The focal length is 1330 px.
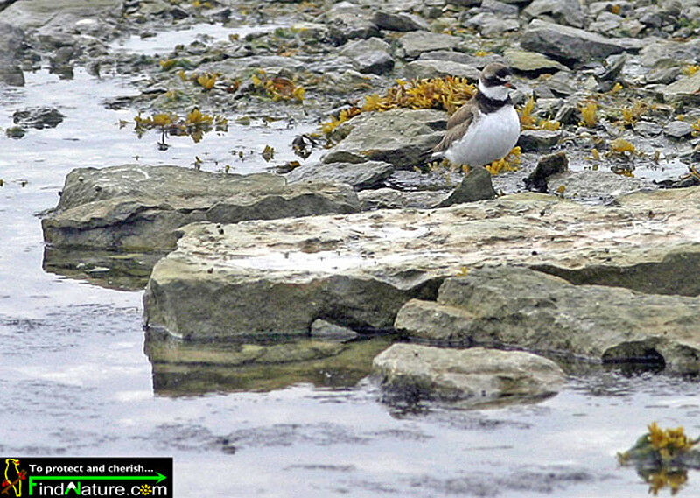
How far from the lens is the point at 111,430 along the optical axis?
7129mm

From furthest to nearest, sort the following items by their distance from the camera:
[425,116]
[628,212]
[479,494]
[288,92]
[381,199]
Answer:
[288,92]
[425,116]
[381,199]
[628,212]
[479,494]

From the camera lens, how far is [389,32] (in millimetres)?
20750

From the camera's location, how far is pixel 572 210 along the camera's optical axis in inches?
398

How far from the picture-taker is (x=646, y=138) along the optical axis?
48.8ft

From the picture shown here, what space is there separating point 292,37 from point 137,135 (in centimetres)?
563

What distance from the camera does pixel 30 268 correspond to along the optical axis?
1085cm

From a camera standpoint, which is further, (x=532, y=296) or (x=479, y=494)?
(x=532, y=296)

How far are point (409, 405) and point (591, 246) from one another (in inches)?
97.9

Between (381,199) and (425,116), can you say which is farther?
(425,116)

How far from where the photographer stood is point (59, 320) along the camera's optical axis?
927 cm

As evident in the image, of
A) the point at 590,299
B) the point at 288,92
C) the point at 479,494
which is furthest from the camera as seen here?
the point at 288,92

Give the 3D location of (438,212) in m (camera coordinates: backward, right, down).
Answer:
(-10.27, 0.68, -0.28)

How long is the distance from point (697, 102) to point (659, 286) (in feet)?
25.2

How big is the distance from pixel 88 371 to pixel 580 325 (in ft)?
9.88

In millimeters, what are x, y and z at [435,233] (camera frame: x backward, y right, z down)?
(-9719, 621, -115)

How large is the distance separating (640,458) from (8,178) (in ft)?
31.0

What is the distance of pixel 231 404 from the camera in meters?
7.50

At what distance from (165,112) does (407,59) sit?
3.80 m

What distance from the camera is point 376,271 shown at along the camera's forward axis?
29.1 ft

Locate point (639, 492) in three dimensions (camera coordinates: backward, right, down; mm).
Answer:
(-6215, 1347, 1133)

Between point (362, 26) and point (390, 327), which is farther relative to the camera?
point (362, 26)

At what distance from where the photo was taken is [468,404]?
7.29m
